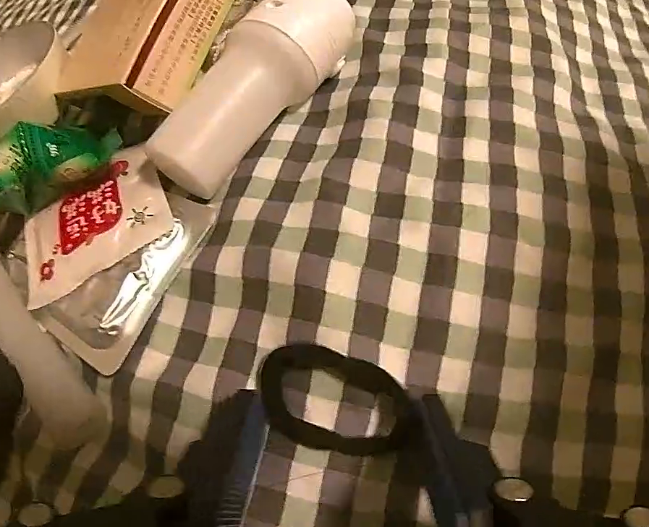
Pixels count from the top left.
Question: Say the depth of the spot at pixel column 605, row 465. Measure in cm.
Answer: 9.8 centimetres or so.

Question: Give the pixel coordinates of the checked bedcover. Don't guess: give 'missing' if it isn't shown.
Answer: column 484, row 129

Question: I'd like the distance from the camera to the spot at pixel column 412, row 398. Measure in cm.
Answer: Roughly 11.6 centimetres.

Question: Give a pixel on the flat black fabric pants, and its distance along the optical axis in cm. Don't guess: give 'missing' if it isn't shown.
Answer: missing

